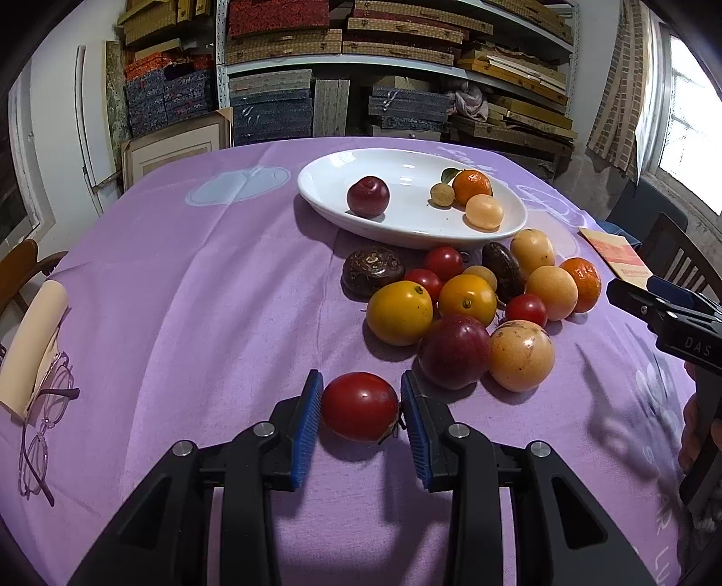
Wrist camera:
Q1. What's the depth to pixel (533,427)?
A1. 0.129m.

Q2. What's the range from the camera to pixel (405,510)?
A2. 0.101m.

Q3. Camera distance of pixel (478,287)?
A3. 0.156m.

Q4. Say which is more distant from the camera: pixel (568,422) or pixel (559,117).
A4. Pixel (559,117).

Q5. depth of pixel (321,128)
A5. 1.141m.

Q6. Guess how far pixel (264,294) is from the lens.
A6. 0.193m.

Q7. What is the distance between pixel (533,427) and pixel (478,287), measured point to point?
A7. 0.092m.

